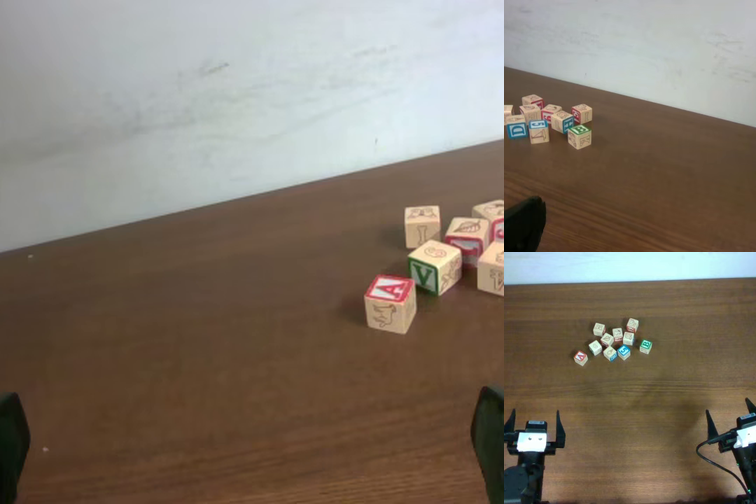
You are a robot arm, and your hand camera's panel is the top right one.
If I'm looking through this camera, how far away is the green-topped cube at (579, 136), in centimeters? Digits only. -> 39.6
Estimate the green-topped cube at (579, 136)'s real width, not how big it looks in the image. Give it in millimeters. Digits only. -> 40
